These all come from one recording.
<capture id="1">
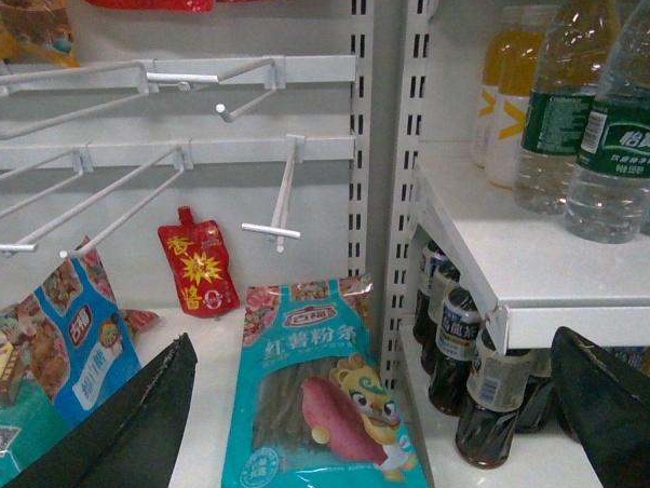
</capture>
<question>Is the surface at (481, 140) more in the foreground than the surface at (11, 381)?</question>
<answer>no</answer>
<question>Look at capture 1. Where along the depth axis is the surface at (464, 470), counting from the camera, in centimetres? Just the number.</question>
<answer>50.1</answer>
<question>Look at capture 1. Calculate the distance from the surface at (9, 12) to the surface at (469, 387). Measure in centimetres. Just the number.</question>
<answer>63.2</answer>
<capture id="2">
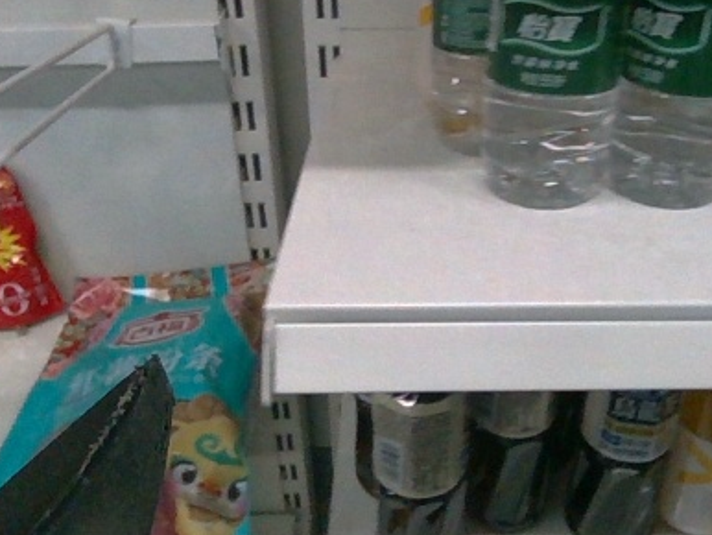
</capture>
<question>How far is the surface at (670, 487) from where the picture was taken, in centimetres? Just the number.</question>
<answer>52.5</answer>
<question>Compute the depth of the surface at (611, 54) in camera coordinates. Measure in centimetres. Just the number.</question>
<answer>32.9</answer>
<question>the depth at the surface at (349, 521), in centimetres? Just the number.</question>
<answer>57.8</answer>
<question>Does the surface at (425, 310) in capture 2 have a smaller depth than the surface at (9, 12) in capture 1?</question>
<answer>yes</answer>
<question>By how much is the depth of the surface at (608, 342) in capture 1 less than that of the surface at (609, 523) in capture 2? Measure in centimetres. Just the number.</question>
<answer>20.8</answer>
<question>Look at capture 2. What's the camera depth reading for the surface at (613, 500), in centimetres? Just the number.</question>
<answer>50.1</answer>
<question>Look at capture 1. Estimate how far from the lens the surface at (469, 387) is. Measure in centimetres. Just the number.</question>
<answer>47.6</answer>
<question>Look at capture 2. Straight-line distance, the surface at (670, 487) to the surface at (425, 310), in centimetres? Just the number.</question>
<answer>32.5</answer>
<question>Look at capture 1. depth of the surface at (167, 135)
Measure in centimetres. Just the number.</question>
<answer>57.1</answer>
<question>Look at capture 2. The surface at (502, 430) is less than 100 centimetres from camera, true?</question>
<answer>yes</answer>
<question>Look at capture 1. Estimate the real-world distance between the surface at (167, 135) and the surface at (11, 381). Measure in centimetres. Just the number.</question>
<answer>33.8</answer>
